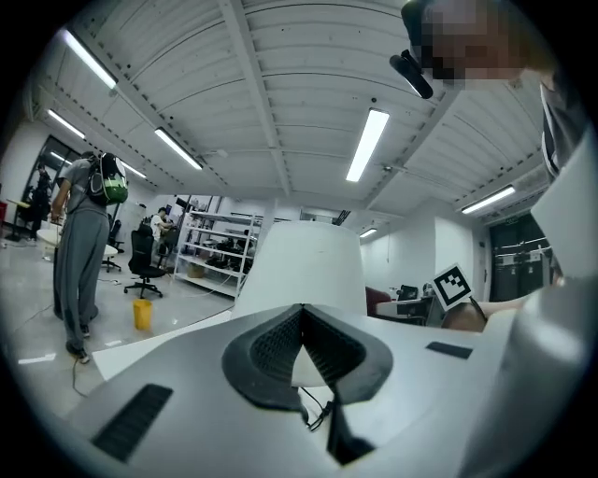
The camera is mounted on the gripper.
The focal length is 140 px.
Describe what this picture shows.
A fisheye view from a gripper shows a bright workshop-like room with people, a white shelving rack, an office chair and a large white object just beyond the gripper's dark jaws.

What depth would a depth sensor at the camera report for the surface at x=234, y=174, in centimeters? Format: JSON
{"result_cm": 306}

Please tell me the depth of the lamp at x=304, y=265 as seen from the camera. (Unit: centimeters) Format: JSON
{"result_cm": 15}

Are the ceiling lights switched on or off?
The ceiling lights are switched on.

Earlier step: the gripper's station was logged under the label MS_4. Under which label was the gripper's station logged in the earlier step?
MS_4

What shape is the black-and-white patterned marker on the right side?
Square

